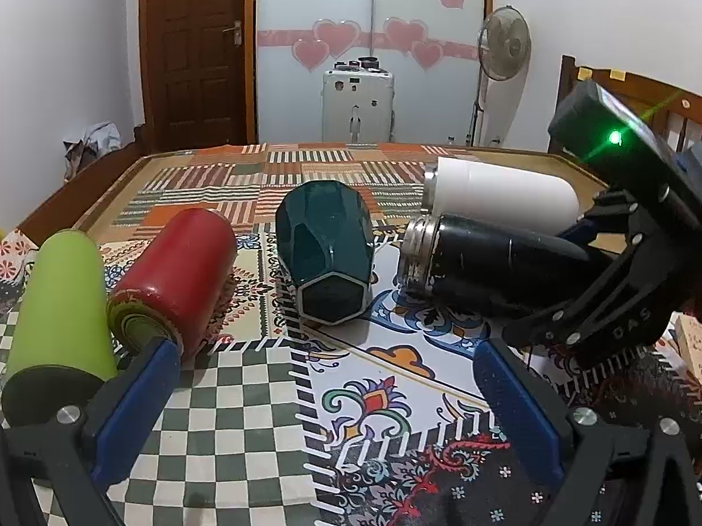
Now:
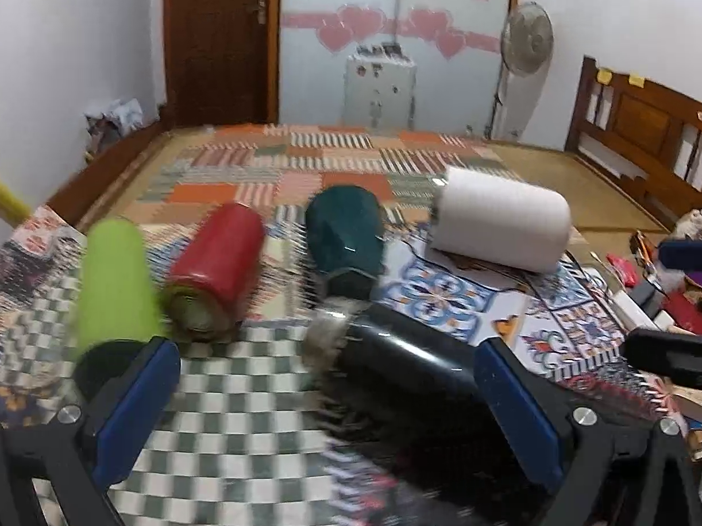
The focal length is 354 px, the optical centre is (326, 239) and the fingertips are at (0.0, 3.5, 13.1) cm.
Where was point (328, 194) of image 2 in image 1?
[303, 191]
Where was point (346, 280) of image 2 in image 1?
[326, 288]
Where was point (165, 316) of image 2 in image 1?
[114, 338]
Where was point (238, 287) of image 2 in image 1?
[200, 304]
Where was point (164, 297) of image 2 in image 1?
[112, 316]
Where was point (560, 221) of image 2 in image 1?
[567, 209]
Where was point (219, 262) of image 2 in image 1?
[175, 273]
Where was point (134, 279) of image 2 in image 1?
[83, 298]
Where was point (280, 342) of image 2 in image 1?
[253, 367]
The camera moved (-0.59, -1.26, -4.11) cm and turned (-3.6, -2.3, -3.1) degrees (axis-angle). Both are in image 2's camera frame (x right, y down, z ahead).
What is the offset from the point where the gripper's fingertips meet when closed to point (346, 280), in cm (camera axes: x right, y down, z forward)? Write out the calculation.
Same point in image 1: (326, 288)
Lens distortion: small
Without the rotation = (326, 288) rotated by (3.6, 2.3, 3.1) degrees = (338, 266)
Parallax in y = 266 - 280 = -14 px
Pixels from centre = 266 - 239 = 27 px
Depth = (focal length · move down - pixels from centre · move ahead) / parallax = (354 · (-1.26) - 27 · (-4.11)) / (-14) = (-446.04 - (-110.97)) / (-14) = -335.07 / (-14) = 23.9 cm
Right of the camera = (x - centre x) · depth / focal length = (346 - 326) · 23.9 / 354 = 1.4 cm
Down from the camera = (y - centre y) · depth / focal length = (280 - 239) · 23.9 / 354 = 2.8 cm
Offset = (right, down, depth) - fingertips = (1.4, 2.8, 23.9) - (0.0, 3.5, 13.1) = (1.4, -0.7, 10.8) cm
If I closed now, would that point be between the fingertips? no
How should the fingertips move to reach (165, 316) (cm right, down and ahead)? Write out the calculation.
Same point in image 1: (114, 338)
Lens distortion: too large to triangulate
Estimated depth ≈ 22.9 cm
Right of the camera ≈ -11.5 cm
Down from the camera ≈ 5.5 cm
Offset = (right, down, depth) - fingertips = (-11.5, 5.5, 22.9) - (0.0, 3.5, 13.1) = (-11.5, 2.0, 9.8) cm
If I closed now, would that point be between the fingertips? no
